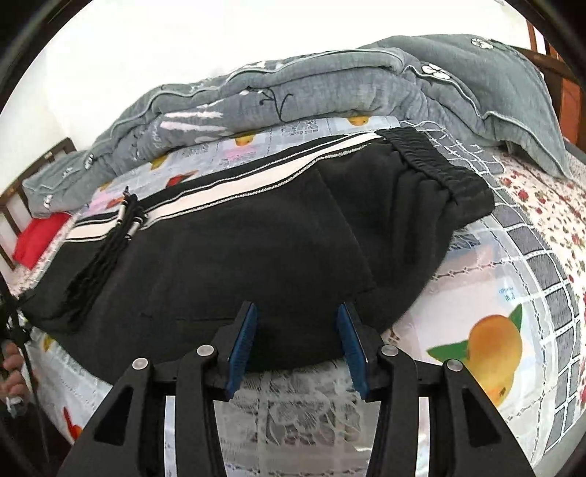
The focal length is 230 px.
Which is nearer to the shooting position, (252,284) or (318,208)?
(252,284)

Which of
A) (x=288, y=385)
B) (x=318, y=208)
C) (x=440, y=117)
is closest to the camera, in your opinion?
(x=288, y=385)

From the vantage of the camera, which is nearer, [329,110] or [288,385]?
[288,385]

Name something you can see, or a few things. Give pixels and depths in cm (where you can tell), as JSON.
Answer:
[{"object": "grey quilt", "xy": [329, 87], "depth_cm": 35.6}, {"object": "black drawstring", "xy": [109, 241]}, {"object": "elastic waistband", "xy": [435, 165], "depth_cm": 15.6}, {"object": "fruit-print bedsheet", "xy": [513, 286]}]

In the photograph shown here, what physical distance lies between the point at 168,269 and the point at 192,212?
0.09 meters

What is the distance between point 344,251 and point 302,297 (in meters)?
0.04

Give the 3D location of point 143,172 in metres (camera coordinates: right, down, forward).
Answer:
(-0.402, -0.203, 0.469)

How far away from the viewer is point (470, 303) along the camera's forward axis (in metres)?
0.12

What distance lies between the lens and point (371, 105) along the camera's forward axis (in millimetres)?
374

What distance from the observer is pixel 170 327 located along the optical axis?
0.426ft

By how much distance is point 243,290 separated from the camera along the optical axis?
140 mm

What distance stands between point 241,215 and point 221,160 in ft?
0.91

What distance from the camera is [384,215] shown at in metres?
0.15

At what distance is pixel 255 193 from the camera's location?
22.5 centimetres

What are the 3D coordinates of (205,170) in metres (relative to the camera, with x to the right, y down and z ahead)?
(-0.178, -0.155, 0.396)

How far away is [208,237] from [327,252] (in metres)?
0.11

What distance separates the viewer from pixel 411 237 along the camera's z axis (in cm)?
13.2

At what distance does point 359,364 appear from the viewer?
7.3 centimetres
